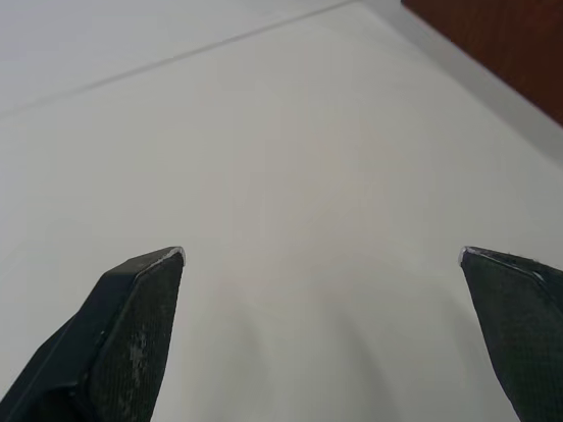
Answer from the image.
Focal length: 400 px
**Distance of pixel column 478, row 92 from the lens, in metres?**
around 0.24 metres

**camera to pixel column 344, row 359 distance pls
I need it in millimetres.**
around 147 millimetres

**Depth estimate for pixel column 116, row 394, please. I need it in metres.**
around 0.06 metres

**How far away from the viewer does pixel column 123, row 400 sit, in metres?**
around 0.06 metres

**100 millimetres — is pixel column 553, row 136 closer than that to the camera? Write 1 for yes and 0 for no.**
0

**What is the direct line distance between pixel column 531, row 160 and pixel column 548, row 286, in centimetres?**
around 17 centimetres

